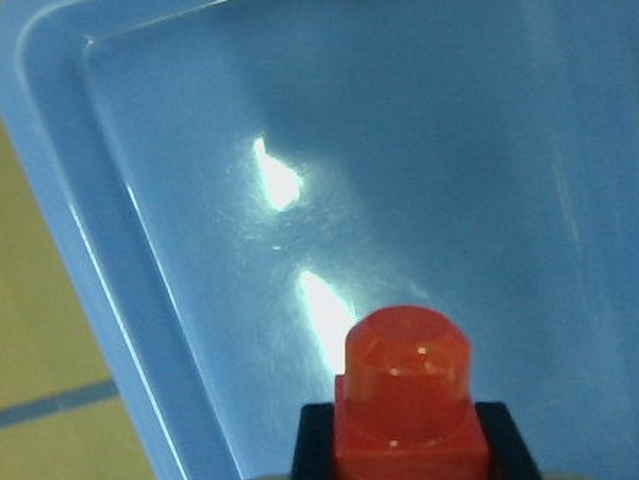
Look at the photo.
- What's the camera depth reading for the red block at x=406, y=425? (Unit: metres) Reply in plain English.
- The depth is 0.132 m.
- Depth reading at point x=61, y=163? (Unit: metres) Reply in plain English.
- Its depth is about 0.259 m.
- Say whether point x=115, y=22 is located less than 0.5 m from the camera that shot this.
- Yes
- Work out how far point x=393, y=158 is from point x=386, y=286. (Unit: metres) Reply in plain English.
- roughly 0.058 m
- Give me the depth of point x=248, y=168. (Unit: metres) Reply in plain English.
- About 0.285 m from the camera.
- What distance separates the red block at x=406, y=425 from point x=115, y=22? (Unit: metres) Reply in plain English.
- 0.202 m or so.
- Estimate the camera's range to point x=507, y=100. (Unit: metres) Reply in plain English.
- 0.275 m.
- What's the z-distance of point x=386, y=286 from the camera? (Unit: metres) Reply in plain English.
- The depth is 0.301 m.
